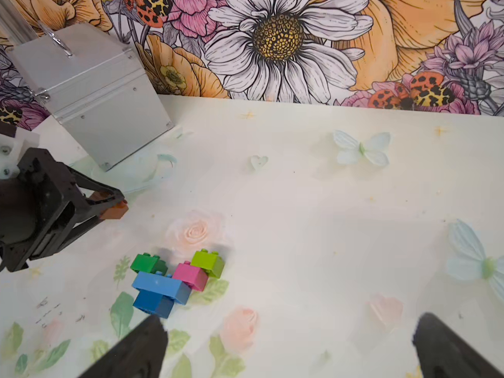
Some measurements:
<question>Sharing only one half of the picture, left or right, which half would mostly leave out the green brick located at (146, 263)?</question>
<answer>right</answer>
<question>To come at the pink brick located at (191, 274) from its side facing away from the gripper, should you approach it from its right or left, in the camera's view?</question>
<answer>left</answer>
